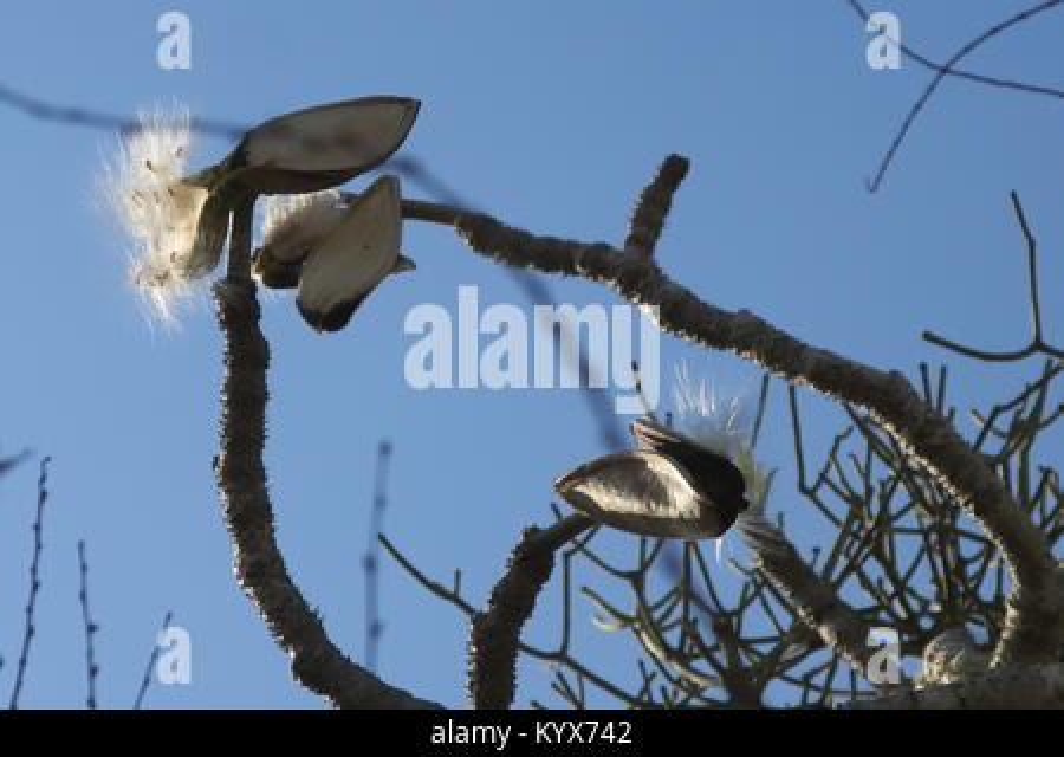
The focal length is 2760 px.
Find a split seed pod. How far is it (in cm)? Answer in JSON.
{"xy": [320, 145], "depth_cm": 174.4}
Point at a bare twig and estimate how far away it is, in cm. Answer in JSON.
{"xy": [34, 585], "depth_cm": 190.2}
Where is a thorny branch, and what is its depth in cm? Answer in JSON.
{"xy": [816, 374], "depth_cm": 157.4}
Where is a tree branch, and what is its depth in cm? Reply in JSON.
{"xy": [256, 502], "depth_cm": 158.3}
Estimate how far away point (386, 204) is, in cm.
176.2
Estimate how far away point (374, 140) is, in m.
1.763
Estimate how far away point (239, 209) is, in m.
1.791
